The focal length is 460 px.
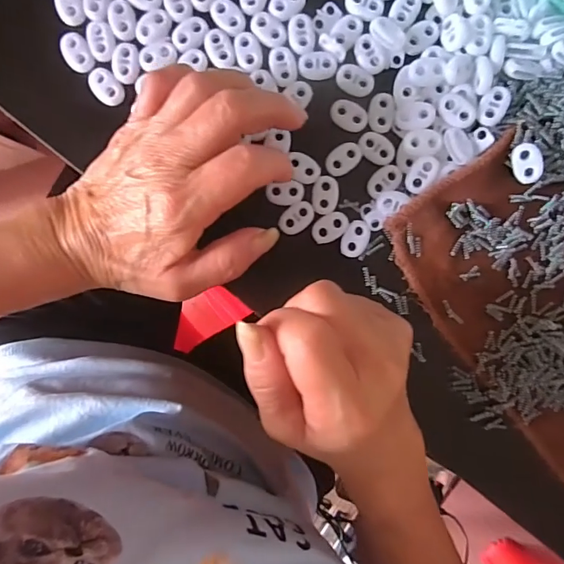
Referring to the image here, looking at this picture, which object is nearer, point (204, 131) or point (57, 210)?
point (204, 131)

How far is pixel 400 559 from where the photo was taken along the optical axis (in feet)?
0.898

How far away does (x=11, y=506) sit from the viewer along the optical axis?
0.192 m

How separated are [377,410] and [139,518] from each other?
12.3cm

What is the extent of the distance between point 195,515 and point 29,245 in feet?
0.541

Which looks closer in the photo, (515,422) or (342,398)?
(342,398)

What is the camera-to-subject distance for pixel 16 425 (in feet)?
1.027

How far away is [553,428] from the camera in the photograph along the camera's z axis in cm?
28.7

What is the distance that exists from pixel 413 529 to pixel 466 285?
150 millimetres

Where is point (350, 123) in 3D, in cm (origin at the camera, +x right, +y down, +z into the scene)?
(4.1, -9.5, 27.8)

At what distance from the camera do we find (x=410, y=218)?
0.889 ft

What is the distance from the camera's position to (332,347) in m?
0.193

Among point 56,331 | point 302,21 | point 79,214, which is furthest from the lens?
point 56,331

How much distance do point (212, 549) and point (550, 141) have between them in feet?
0.953

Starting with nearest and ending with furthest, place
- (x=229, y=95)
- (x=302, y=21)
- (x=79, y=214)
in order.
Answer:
(x=229, y=95) → (x=79, y=214) → (x=302, y=21)

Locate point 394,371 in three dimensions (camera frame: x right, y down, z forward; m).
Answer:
(0.051, 0.041, 0.208)

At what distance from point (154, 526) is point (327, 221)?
187 mm

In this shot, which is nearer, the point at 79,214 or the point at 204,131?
the point at 204,131

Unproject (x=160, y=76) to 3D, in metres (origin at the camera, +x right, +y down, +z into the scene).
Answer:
(-0.061, -0.104, 0.234)

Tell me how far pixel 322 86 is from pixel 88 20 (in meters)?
0.144

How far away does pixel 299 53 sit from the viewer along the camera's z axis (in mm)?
274

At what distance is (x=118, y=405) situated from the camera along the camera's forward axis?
12.79 inches

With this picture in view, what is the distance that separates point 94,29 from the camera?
273 mm
